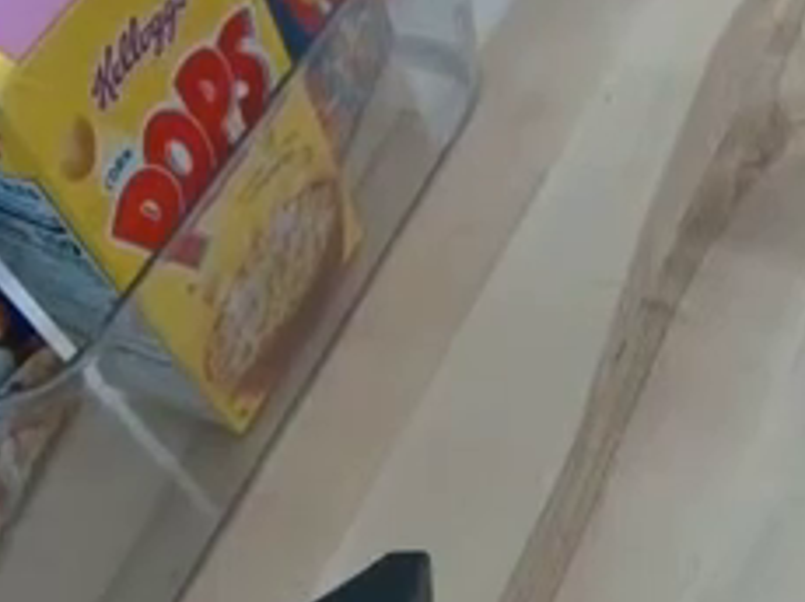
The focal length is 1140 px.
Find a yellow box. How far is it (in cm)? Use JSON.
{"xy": [68, 61], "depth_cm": 21.1}
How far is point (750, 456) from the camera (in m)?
0.281
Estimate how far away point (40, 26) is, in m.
0.204
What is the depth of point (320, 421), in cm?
30.3
